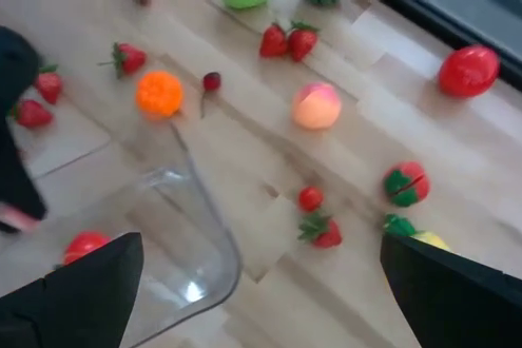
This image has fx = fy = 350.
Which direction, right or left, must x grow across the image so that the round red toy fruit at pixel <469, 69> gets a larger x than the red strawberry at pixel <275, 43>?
right
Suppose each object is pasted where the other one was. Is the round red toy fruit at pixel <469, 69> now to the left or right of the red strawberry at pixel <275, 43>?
left
